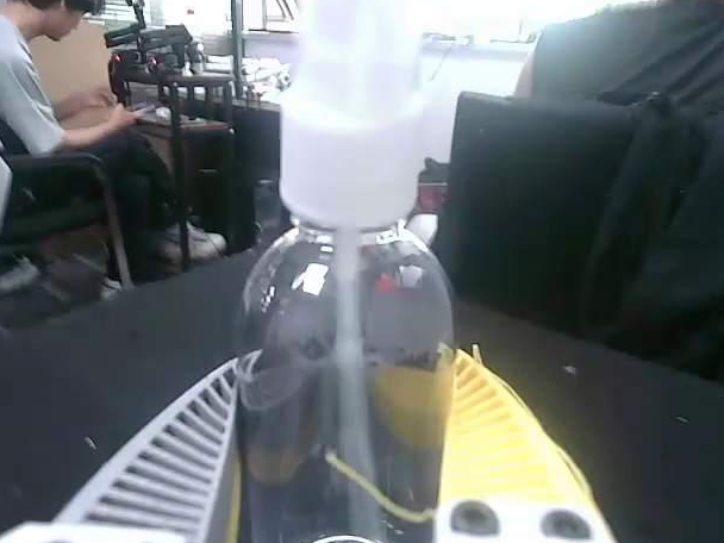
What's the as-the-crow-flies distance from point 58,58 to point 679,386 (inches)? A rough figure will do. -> 87 in
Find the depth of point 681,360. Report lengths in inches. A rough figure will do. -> 22 in
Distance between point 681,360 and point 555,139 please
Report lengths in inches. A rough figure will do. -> 10 in
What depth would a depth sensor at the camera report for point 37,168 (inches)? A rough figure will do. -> 68 in
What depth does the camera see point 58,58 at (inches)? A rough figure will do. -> 77 in
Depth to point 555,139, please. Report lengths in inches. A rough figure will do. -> 23 in
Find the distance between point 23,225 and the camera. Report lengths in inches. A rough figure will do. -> 70 in
